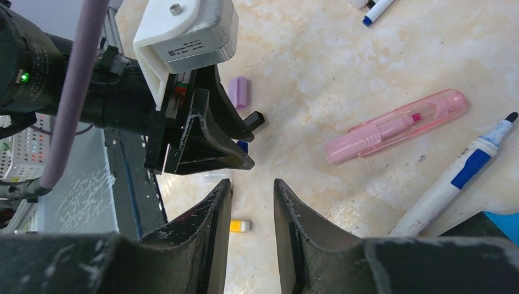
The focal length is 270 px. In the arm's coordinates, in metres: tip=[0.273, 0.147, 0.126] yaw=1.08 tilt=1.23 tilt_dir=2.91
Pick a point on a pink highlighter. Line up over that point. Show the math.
Pink highlighter: pixel (424, 114)
Where the gripper would land: (330, 200)
Offset right in the image: about 0.084 m
Offset up in the image: about 0.057 m
Image right, in the arm's axes = (cos(yaw), sin(yaw)) = (cos(1.08), sin(1.08)) = (0.471, 0.882)
Image up, in the arm's axes = (-sin(yaw), cos(yaw)) = (-0.882, 0.471)
Move = offset right * image right + offset up * image up = 0.084 * (0.471, 0.882) + 0.057 * (-0.882, 0.471) = (-0.011, 0.101) m
Goal = tip + move = (0.273, 0.147) + (-0.011, 0.101) = (0.262, 0.248) m
Length of the move = sqrt((-0.011)^2 + 0.101^2) = 0.102 m
Already lined up (within 0.02 m)? 0.102 >= 0.02, so no
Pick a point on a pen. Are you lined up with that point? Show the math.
Pen: pixel (474, 157)
Where the gripper would land: (330, 200)
Offset right in the image: about 0.107 m
Offset up in the image: about 0.020 m
Image right, in the arm's axes = (cos(yaw), sin(yaw)) = (cos(1.08), sin(1.08)) = (0.471, 0.882)
Image up, in the arm's axes = (-sin(yaw), cos(yaw)) = (-0.882, 0.471)
Move = offset right * image right + offset up * image up = 0.107 * (0.471, 0.882) + 0.020 * (-0.882, 0.471) = (0.033, 0.104) m
Goal = tip + move = (0.273, 0.147) + (0.033, 0.104) = (0.306, 0.251) m
Length of the move = sqrt(0.033^2 + 0.104^2) = 0.109 m
Lined up (within 0.02 m)? 0.109 >= 0.02, so no
